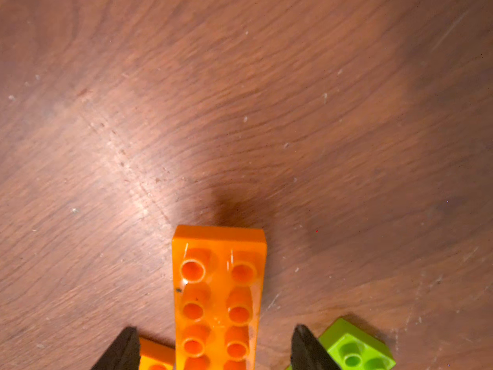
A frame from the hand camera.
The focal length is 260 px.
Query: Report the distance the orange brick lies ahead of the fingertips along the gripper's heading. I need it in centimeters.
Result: 0.6cm.
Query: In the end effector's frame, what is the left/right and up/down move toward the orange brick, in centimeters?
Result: Left 0.1cm, up 1.9cm.
